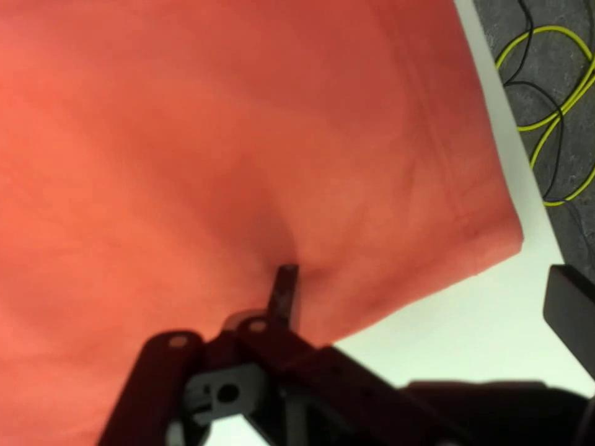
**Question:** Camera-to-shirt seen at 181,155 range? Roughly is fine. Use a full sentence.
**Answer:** The camera sees the shirt seen at 181,155 at a depth of 140 mm.

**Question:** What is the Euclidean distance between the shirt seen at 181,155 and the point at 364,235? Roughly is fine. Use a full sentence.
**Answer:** A string stretched from the shirt seen at 181,155 to the point at 364,235 would measure 65 mm.

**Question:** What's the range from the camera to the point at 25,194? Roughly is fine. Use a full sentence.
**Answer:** From where the picture was taken, the point at 25,194 is about 137 mm away.

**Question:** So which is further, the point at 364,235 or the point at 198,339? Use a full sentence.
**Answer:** Between the point at 364,235 and the point at 198,339, the one lying at greater depth is the point at 364,235.

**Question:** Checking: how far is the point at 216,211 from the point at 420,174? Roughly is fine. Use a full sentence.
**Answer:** Measured in 3D, the distance from the point at 216,211 to the point at 420,174 is 69 mm.

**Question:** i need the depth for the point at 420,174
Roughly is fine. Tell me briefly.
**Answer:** The depth of the point at 420,174 is 152 mm.

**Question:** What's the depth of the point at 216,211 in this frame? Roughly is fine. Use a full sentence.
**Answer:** From the viewpoint of this photo, the point at 216,211 is 148 mm away.

